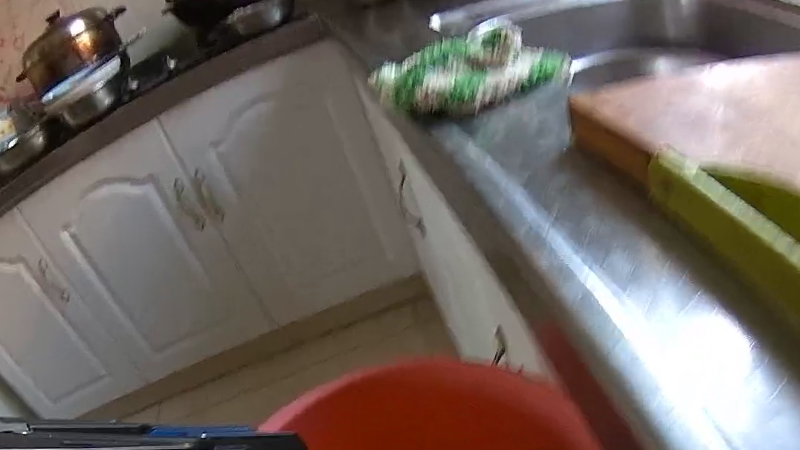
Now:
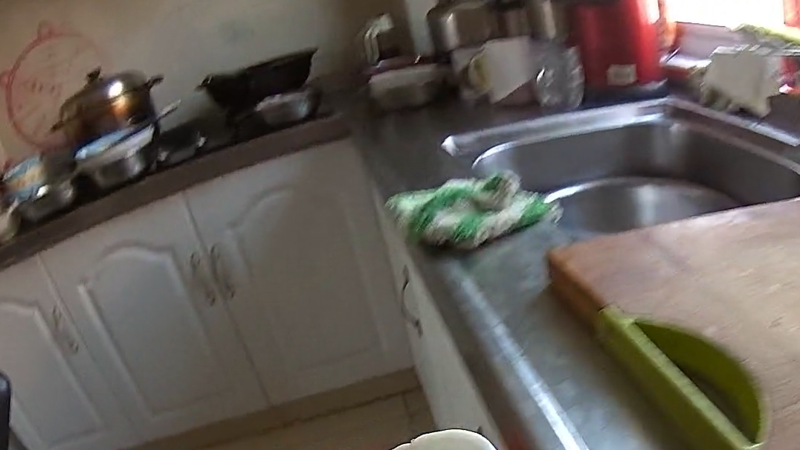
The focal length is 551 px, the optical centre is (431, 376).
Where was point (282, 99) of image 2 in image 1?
[254, 8]
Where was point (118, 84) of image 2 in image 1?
[79, 21]
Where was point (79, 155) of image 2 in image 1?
[45, 98]
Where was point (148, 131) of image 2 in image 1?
[114, 61]
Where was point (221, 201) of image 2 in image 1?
[199, 122]
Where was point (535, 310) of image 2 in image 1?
[563, 170]
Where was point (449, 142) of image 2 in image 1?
[436, 20]
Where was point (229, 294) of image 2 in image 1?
[219, 217]
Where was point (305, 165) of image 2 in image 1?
[285, 72]
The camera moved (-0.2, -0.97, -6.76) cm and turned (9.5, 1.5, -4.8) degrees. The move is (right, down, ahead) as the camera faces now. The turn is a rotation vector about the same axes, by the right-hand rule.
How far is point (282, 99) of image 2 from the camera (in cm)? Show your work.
In image 1: (254, 8)
Lens distortion: too large to triangulate
Depth ≈ 100.9 cm
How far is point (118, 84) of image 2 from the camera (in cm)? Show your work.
In image 1: (79, 21)
Lens distortion: too large to triangulate
Depth ≈ 102.7 cm
